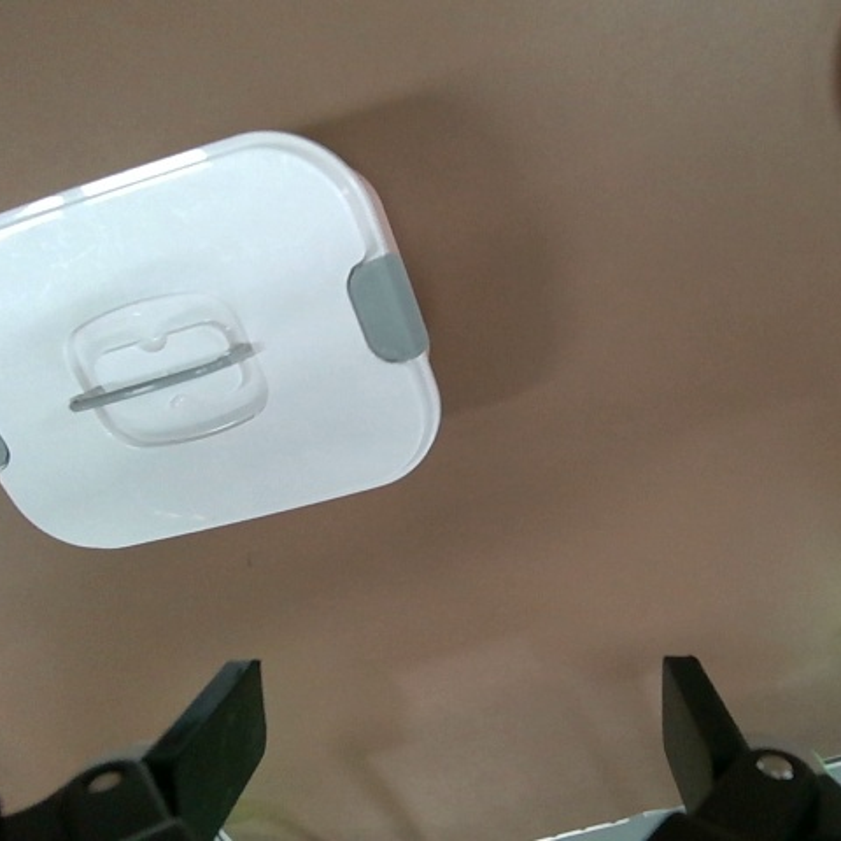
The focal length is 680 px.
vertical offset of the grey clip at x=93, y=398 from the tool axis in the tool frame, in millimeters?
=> Up: 43 mm.
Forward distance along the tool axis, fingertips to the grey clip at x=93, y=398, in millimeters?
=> Approx. 294 mm.
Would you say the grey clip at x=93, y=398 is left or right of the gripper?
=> Left!
